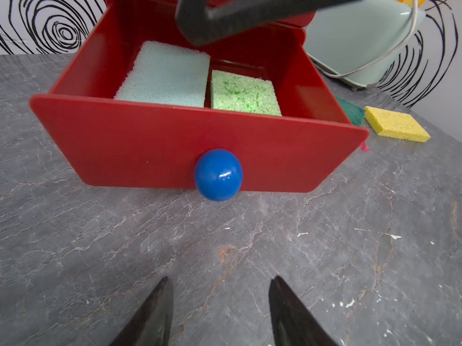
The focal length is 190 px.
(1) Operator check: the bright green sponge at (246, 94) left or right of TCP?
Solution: Right
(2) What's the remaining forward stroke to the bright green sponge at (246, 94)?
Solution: 0.147 metres
